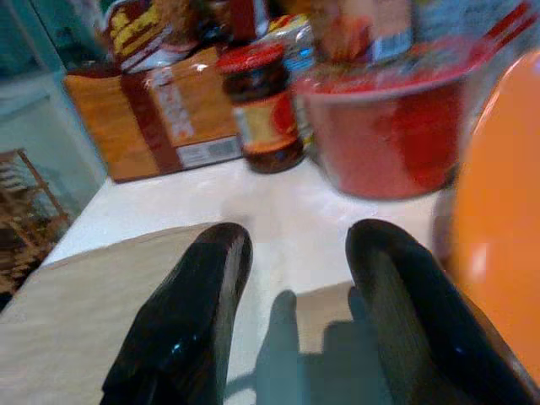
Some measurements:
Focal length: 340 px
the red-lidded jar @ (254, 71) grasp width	2.1 inches
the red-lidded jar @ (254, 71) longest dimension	4.8 inches
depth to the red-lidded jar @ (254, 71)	11.5 inches
